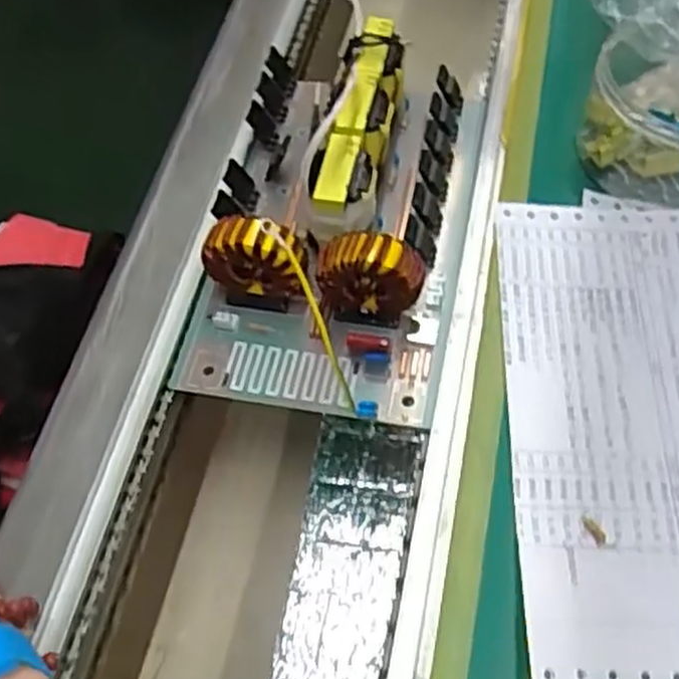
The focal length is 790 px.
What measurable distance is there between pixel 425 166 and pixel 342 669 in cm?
27.3

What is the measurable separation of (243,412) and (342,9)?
27.0 cm

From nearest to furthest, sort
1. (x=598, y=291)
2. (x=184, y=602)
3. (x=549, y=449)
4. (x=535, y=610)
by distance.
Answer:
1. (x=535, y=610)
2. (x=549, y=449)
3. (x=598, y=291)
4. (x=184, y=602)

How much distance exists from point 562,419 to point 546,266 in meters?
0.084

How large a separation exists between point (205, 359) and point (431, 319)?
11.8 cm

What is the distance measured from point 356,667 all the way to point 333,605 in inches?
1.36

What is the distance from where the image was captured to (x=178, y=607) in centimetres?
44.3

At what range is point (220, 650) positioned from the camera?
16.84 inches

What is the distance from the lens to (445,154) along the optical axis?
453mm

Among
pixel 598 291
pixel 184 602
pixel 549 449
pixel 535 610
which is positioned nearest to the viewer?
pixel 535 610

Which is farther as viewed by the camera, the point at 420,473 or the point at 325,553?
the point at 325,553

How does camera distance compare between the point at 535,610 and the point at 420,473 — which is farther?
the point at 420,473

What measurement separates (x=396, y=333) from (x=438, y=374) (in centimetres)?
3.2

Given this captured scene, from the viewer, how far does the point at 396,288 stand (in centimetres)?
38.6

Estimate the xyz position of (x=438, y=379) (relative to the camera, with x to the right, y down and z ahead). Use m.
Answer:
(0.049, 0.020, 0.388)

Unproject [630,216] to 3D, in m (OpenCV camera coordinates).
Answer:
(0.155, -0.066, 0.418)

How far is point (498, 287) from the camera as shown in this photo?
394 mm

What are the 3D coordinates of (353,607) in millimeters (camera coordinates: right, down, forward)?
(7, 147, 432)

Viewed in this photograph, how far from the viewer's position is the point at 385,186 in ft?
1.499

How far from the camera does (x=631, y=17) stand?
0.397 meters

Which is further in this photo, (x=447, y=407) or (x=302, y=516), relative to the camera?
(x=302, y=516)

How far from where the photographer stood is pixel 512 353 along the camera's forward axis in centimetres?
37.8

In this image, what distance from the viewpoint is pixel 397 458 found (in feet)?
1.554
